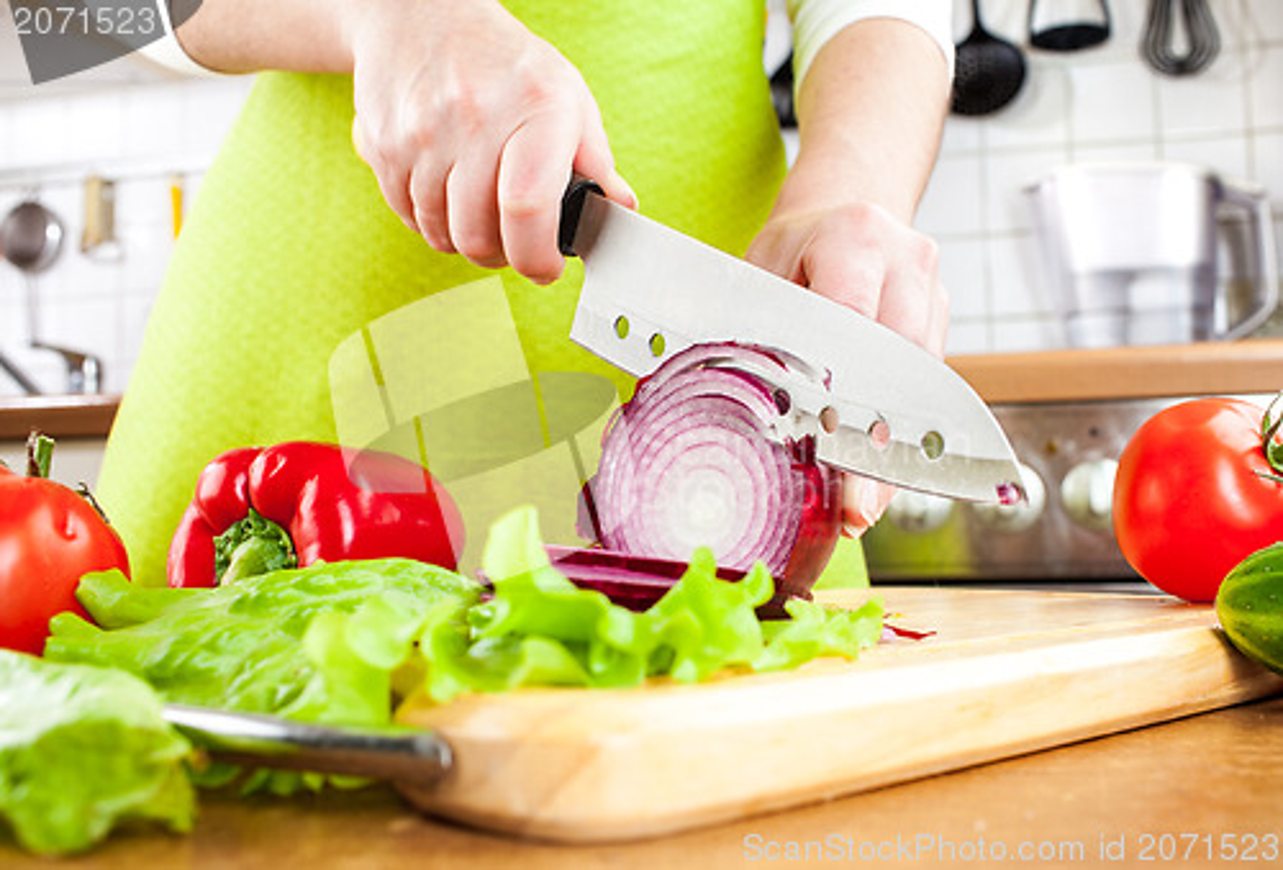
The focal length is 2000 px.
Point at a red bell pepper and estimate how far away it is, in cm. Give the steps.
Pixel: (309, 514)
Endpoints: (180, 522), (452, 501)
Size in pixels = √((452 − 180)² + (522 − 501)²) = 273 px
True size ≈ 11.0 cm
Depth = focal length × true size ÷ size in pixels = 2000 × 11.0 ÷ 273 = 80.6 cm
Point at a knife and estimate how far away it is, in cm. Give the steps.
Pixel: (771, 311)
Endpoints: (560, 229), (1022, 486)
Size in pixels = √((1022 − 560)² + (486 − 229)²) = 529 px
True size ≈ 18.7 cm
Depth = focal length × true size ÷ size in pixels = 2000 × 18.7 ÷ 529 = 70.7 cm
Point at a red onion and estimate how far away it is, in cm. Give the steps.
Pixel: (714, 470)
Endpoints: (624, 406), (830, 555)
Size in pixels = √((830 − 624)² + (555 − 406)²) = 254 px
True size ≈ 9.3 cm
Depth = focal length × true size ÷ size in pixels = 2000 × 9.3 ÷ 254 = 73.2 cm
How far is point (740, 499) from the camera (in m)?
0.728
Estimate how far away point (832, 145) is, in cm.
90.4
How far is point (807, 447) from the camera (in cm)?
71.7
